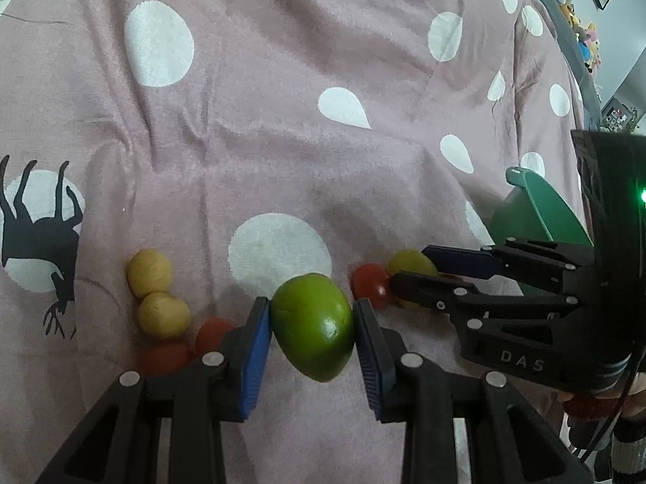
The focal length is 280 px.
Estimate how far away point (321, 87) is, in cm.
26.5
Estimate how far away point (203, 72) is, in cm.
17.8
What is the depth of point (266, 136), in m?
0.208
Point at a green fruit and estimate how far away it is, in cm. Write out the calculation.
Location: (313, 333)
Edge pixels: (278, 344), (352, 311)
Size in pixels = sqrt((352 - 278)^2 + (344 - 311)^2) = 81 px
Physical size: about 3.1 cm
Distance from the camera = focal length * physical size / size in pixels = 280 * 3.1 / 81 = 10.7 cm
